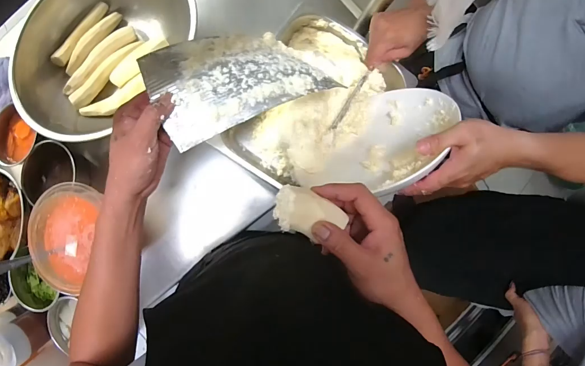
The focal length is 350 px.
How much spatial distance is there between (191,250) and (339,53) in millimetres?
461

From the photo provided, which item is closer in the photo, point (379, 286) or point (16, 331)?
point (379, 286)

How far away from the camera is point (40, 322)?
43.8 cm

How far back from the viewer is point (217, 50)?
37.3cm

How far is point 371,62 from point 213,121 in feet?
1.000

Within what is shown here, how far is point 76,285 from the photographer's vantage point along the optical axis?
395mm

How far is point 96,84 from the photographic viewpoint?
542 millimetres

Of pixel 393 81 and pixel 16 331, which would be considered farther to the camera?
pixel 393 81

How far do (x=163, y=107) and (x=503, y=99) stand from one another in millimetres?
615

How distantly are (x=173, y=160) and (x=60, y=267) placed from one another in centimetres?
29.3

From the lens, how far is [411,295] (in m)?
0.329

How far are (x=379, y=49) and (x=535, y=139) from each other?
27.6 cm

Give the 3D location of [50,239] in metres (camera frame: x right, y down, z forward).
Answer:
(-0.339, 0.073, 0.394)

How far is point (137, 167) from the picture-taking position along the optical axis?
1.073 feet

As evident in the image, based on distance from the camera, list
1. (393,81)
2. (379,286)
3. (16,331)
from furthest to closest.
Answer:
(393,81) → (16,331) → (379,286)

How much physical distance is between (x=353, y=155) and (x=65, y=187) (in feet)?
1.415

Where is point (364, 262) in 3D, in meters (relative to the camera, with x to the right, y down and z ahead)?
(0.068, 0.074, 0.317)

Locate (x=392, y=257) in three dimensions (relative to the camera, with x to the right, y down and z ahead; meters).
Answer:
(0.098, 0.071, 0.322)

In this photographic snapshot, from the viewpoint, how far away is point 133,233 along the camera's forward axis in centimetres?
36.3

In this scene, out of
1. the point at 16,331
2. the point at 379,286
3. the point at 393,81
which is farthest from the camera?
the point at 393,81

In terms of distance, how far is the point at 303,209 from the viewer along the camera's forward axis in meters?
0.323

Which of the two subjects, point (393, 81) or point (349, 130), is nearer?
point (349, 130)

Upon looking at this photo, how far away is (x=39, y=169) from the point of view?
49.9cm
